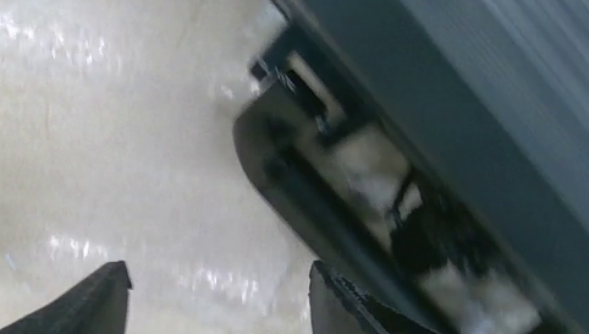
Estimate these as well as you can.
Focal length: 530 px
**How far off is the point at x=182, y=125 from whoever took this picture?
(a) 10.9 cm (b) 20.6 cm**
b

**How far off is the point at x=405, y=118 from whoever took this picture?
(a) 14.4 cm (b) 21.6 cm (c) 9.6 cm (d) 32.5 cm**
a

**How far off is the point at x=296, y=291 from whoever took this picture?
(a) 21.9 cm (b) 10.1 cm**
a

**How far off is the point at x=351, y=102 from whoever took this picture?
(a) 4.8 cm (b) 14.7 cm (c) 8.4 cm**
b

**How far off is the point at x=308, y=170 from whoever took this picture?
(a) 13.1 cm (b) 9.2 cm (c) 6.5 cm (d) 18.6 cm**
d

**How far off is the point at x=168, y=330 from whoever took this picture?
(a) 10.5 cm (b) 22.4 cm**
b

